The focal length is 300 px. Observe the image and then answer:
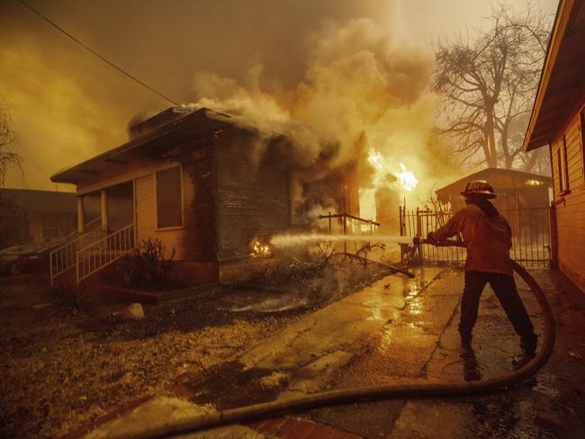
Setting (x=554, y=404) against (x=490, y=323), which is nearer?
(x=554, y=404)

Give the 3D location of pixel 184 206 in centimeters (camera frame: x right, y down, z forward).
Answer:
(-299, -36, 823)

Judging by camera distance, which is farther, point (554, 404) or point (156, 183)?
point (156, 183)

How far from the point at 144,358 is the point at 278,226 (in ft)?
20.3

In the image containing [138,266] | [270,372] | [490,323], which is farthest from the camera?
[138,266]

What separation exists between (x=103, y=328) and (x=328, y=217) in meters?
7.18

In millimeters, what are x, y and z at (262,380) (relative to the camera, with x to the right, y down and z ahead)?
(-298, 1597, 2930)

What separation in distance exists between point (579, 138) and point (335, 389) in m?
6.74

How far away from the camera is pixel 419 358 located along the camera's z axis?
127 inches

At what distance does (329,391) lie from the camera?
95.0 inches

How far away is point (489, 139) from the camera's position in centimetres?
2756

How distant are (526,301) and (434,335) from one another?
2.62 m

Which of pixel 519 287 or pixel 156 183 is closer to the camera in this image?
pixel 519 287

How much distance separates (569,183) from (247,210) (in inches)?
306

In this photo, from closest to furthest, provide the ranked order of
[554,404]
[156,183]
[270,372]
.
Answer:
[554,404]
[270,372]
[156,183]

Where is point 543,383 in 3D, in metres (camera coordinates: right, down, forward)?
(2.24, 1.47, 2.65)

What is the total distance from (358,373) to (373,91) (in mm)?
12800

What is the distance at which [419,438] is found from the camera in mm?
2021

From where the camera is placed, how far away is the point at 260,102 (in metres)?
14.5

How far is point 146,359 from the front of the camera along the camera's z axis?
3664 millimetres

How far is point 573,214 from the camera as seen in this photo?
248 inches

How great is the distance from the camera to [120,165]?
10320 millimetres

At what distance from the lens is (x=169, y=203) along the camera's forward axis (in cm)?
880
